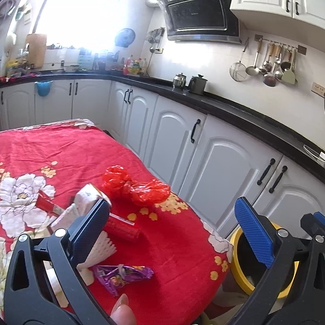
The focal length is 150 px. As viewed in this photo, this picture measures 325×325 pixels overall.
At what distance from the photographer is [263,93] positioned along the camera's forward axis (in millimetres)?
861

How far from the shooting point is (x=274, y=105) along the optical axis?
823 millimetres

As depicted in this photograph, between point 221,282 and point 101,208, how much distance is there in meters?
0.24

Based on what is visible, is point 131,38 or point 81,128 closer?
point 81,128

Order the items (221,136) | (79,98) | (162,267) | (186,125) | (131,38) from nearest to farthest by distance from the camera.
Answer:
1. (162,267)
2. (221,136)
3. (186,125)
4. (79,98)
5. (131,38)

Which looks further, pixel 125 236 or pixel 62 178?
pixel 62 178

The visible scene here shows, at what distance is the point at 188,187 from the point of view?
860 mm

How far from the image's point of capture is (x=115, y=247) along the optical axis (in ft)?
0.65

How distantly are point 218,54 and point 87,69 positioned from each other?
5.149 feet

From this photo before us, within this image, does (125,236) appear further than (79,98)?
No

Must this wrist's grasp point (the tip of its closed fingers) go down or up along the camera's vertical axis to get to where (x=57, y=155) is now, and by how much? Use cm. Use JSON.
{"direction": "up", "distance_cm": 5.0}

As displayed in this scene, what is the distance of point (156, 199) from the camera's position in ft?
0.85

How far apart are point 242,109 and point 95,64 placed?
1.80 m

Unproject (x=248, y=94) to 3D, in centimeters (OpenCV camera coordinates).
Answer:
(65.1, -51.7, 96.2)

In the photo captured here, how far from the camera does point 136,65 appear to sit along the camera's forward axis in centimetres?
164.7

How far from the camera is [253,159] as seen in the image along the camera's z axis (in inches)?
21.40

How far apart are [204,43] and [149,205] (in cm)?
152.8

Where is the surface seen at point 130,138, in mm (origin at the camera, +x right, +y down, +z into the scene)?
(-283, -205, 1301)

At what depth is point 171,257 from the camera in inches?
8.41

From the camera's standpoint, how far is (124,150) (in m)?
0.44

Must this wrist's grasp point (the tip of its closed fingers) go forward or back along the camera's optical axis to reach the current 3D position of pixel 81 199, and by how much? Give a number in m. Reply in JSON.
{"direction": "forward", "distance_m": 0.053}

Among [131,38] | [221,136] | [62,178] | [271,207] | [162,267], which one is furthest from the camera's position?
[131,38]

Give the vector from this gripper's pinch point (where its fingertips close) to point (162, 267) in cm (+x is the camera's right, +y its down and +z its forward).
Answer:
(-0.9, 12.8, 6.4)

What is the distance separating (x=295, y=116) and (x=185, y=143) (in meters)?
0.81

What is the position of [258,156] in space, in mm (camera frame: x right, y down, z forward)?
(379, -23, 522)

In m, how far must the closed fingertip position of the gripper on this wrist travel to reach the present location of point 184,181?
0.76

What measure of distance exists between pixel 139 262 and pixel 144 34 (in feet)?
8.19
